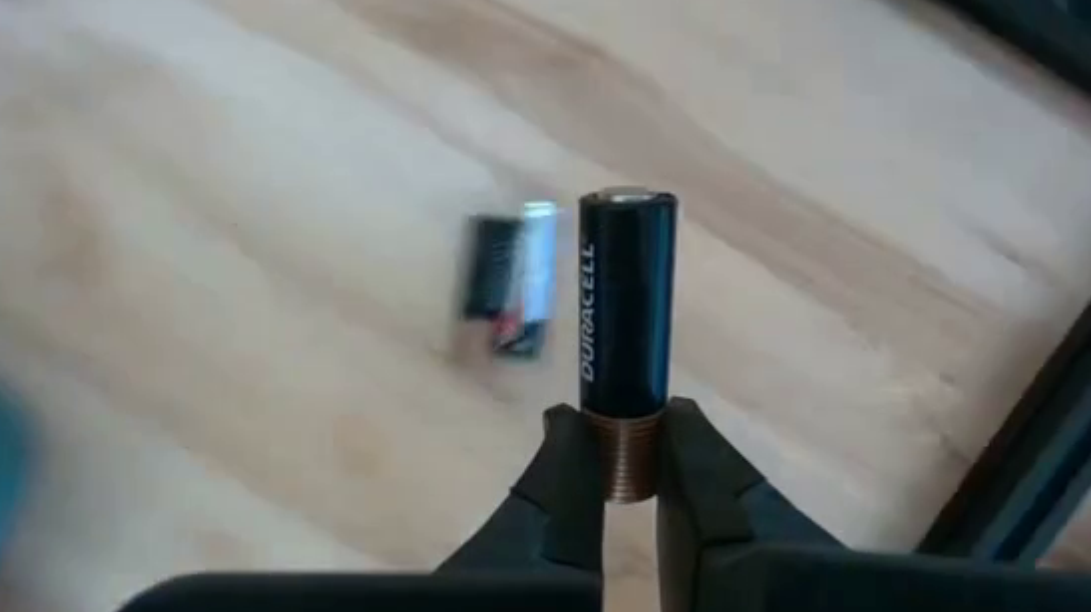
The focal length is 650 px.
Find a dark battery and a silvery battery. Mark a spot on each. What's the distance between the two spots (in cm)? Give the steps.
Dark battery: at (629, 286), depth ≈ 9.0 cm
Silvery battery: at (537, 272), depth ≈ 19.6 cm
Offset across the image ≈ 1.7 cm
Depth offset = 19.6 − 9.0 = 10.6 cm
Straight-line distance = √(offset across the image² + depth offset²) = √(1.7² + 10.6²) = 10.7 cm
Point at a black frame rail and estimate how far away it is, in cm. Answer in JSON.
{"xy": [1064, 427], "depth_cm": 19.4}
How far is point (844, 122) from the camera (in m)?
0.196
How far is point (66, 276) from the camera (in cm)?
20.9
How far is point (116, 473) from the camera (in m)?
0.215
